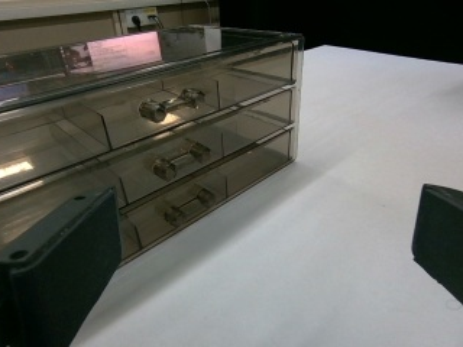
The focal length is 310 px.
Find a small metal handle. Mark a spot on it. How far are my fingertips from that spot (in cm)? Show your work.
Where the fingertips would meet: at (268, 191), depth ≈ 11.2 cm
Small metal handle: at (171, 103), depth ≈ 16.4 cm
Forward = object depth - fingertip depth = 16.4 - 11.2 = 5.2 cm
Right of the fingertips ≈ -4.6 cm
Down from the fingertips ≈ -4.3 cm
Straight-line distance = √(forward² + right² + down²) = √(5.2² + (-4.6)² + (-4.3)²) = 8.2 cm
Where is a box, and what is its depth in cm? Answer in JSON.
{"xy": [115, 136], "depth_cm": 15.3}
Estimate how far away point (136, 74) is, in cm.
15.1
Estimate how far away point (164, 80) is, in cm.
16.0
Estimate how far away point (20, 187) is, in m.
0.134
